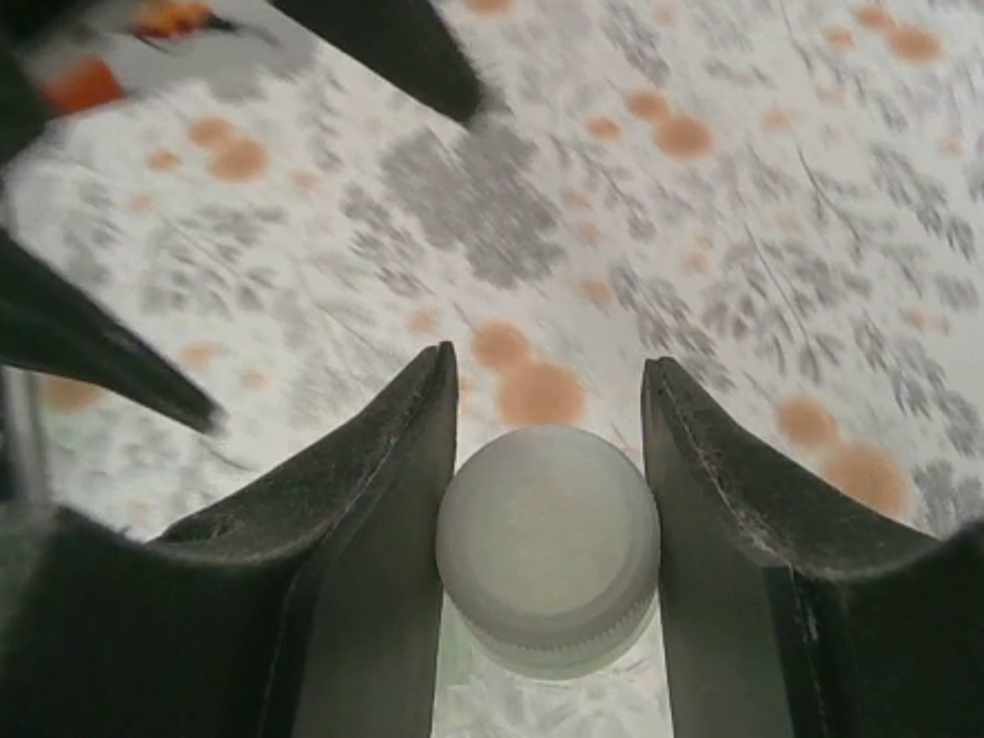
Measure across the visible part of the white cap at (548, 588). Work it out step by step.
Actual size ≈ 3.4 cm
Opposite edges: (548, 426), (548, 677)
Apparent size = 677 − 426 = 251 px
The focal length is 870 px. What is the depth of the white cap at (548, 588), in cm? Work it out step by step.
Distance = focal length × actual size ÷ apparent size = 870 × 3.4 ÷ 251 = 11.8 cm
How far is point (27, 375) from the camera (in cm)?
49.9
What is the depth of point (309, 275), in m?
0.535
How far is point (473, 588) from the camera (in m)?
0.114
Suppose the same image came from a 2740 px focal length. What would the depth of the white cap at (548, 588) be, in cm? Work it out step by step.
Distance = focal length × actual size ÷ apparent size = 2740 × 3.4 ÷ 251 = 37.1 cm
